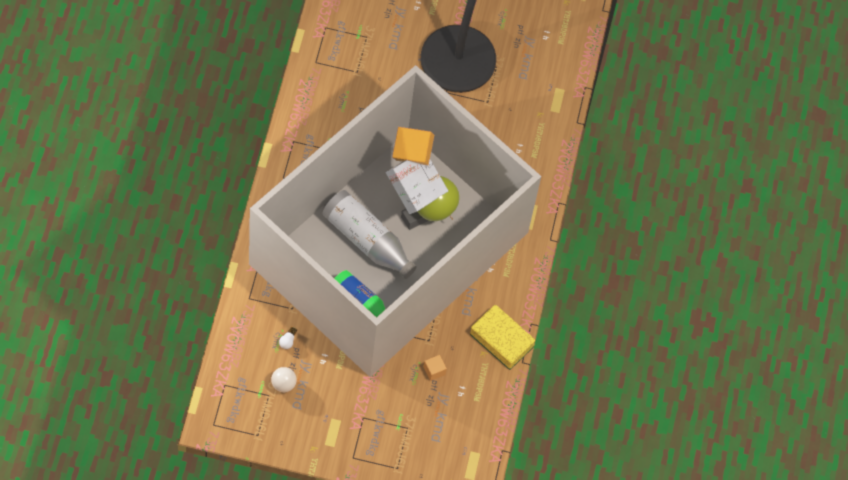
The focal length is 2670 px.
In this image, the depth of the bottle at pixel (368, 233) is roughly 4.65 m.
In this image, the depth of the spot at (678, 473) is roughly 5.21 m.
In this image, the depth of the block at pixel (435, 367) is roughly 4.59 m.
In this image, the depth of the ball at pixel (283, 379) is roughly 4.54 m.
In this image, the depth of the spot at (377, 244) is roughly 4.65 m.
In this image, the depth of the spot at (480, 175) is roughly 4.71 m.
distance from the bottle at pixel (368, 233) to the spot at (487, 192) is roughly 0.24 m
